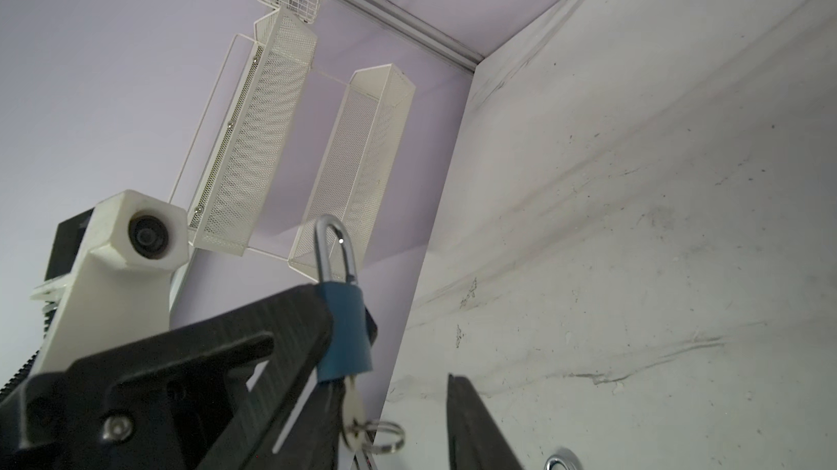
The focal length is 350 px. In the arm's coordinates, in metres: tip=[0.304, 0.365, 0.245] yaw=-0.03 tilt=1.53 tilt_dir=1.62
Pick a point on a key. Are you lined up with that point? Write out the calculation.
Key: pixel (355, 406)
Going straight down, the gripper lands at: (385, 395)
Offset right in the image ≈ -0.008 m
Offset up in the image ≈ 0.000 m
Image right, in the arm's axes = (cos(yaw), sin(yaw)) = (cos(-0.03), sin(-0.03)) = (1.000, -0.030)
Image up, in the arm's axes = (-sin(yaw), cos(yaw)) = (0.030, 1.000)
Move = offset right * image right + offset up * image up = -0.008 * (1.000, -0.030) + 0.000 * (0.030, 1.000) = (-0.008, 0.000) m
Goal = tip + move = (0.304, 0.365) + (-0.008, 0.000) = (0.296, 0.365) m
Length of the move = sqrt((-0.008)^2 + 0.000^2) = 0.008 m
Lined up (within 0.02 m)? 0.008 < 0.02, so yes
